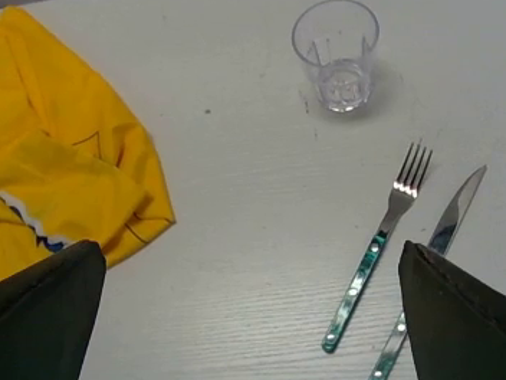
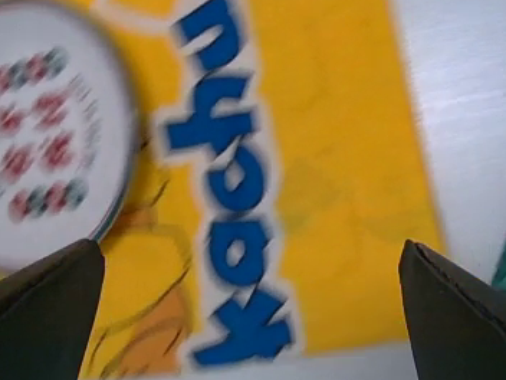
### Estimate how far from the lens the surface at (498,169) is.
30.4 cm

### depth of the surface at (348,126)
33.3 cm

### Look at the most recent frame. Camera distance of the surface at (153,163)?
38.0 cm

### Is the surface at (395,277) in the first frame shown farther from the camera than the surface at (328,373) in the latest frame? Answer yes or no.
yes

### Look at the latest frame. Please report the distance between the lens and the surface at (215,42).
36.4 cm

